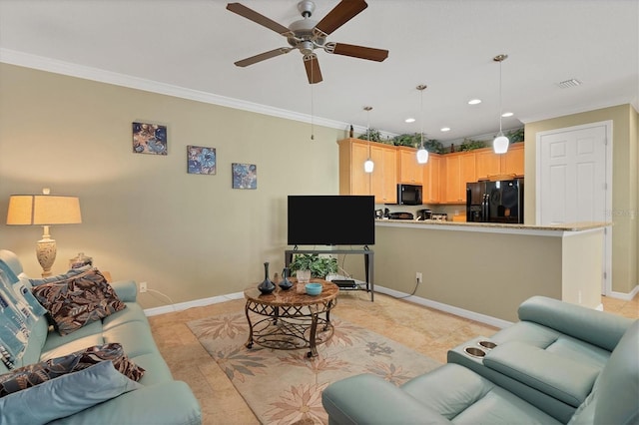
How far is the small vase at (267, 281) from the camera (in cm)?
269.5
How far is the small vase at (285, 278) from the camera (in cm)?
287.1
